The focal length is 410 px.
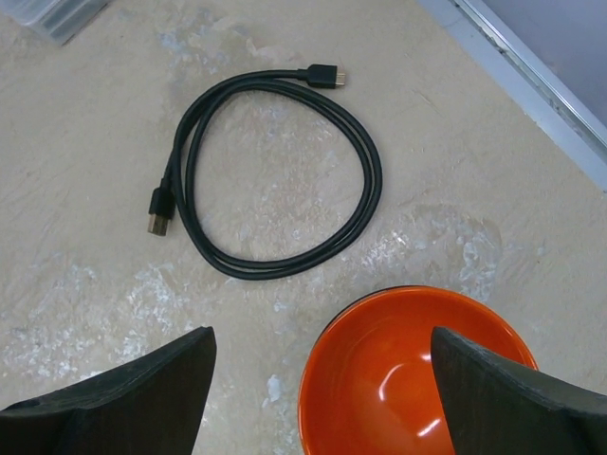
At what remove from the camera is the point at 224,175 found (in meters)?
0.289

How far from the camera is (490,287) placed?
0.841ft

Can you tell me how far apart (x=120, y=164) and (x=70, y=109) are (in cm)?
6.0

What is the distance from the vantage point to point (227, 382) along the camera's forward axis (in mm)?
270

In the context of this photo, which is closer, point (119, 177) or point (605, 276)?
point (605, 276)

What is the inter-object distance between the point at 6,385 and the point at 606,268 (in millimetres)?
406

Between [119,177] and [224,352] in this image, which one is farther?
[119,177]

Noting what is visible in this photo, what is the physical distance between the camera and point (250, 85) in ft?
0.941

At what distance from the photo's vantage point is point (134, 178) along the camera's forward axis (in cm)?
29.8

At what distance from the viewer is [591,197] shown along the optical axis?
25.6 centimetres

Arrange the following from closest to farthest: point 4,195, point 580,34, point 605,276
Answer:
point 605,276, point 580,34, point 4,195

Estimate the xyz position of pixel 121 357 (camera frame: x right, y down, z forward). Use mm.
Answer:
(-122, 88, 281)

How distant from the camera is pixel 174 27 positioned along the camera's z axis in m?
0.311

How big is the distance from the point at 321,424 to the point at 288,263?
0.105 meters

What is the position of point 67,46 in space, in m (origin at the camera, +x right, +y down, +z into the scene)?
(-0.178, -0.136, 0.320)

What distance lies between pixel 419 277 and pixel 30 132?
0.299 metres

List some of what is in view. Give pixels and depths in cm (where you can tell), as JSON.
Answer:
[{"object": "bowl", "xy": [402, 379], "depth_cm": 20.9}, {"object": "black coiled cable", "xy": [269, 171]}, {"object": "metal rail", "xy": [582, 142], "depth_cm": 27.7}]

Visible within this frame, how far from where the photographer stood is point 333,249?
10.56 inches
